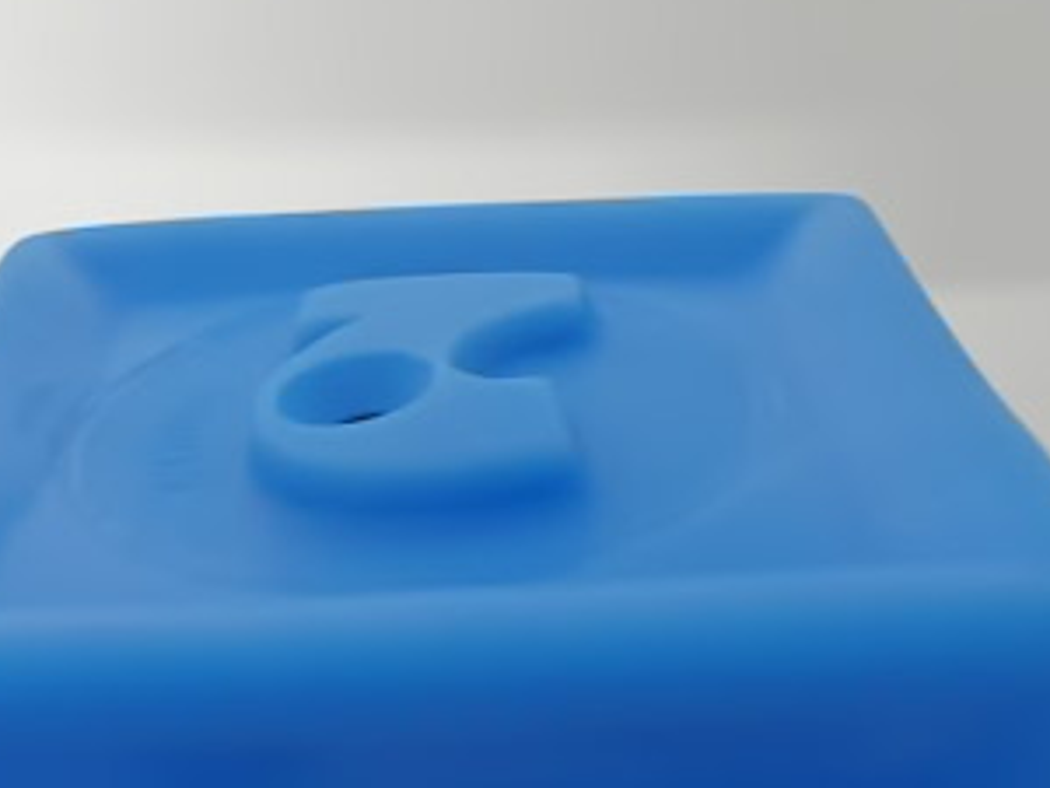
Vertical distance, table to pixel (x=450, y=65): 0.0 cm
